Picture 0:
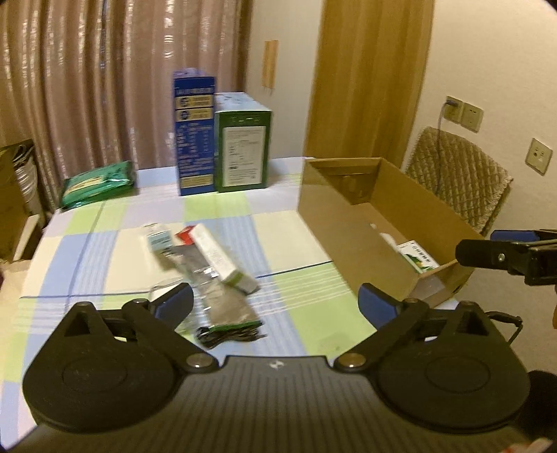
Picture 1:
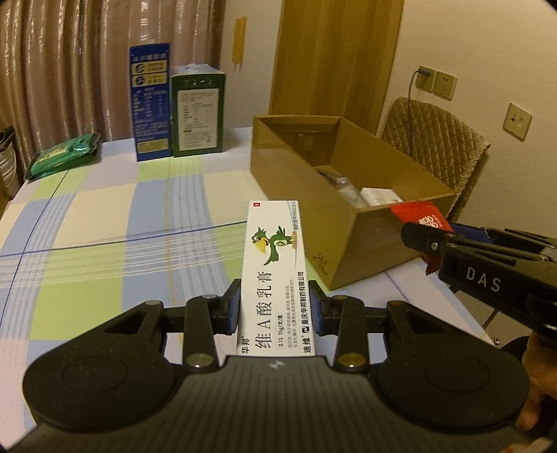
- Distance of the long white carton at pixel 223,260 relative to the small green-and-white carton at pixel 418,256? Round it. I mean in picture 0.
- about 36 centimeters
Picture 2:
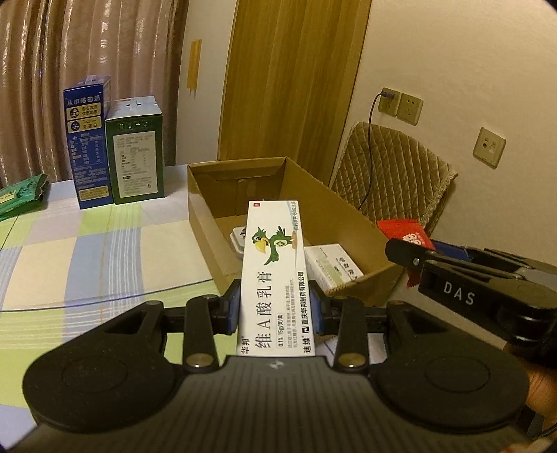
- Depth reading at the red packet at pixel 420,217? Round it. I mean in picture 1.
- about 18 centimeters
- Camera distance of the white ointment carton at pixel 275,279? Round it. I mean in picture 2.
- about 14 centimeters
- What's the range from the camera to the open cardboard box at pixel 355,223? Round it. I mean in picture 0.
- about 38 centimeters
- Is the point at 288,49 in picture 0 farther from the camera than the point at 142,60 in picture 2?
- nope
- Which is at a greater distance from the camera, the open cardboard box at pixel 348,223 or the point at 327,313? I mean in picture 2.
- the open cardboard box at pixel 348,223
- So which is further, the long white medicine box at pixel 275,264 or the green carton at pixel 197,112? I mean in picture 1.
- the green carton
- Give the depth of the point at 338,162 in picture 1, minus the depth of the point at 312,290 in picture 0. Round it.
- 19 centimeters
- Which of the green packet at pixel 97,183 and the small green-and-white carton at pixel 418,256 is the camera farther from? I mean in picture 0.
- the green packet
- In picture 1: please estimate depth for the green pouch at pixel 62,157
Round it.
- about 47 centimeters
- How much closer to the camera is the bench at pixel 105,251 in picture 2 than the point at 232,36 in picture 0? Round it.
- 74 centimeters
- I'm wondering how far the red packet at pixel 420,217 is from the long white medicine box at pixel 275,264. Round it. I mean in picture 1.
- about 12 centimeters
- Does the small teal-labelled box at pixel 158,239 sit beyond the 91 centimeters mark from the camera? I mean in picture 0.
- nope
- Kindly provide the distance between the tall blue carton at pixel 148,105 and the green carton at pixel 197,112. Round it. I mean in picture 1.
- about 11 centimeters
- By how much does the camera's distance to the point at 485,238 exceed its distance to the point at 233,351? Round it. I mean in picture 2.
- about 26 centimeters
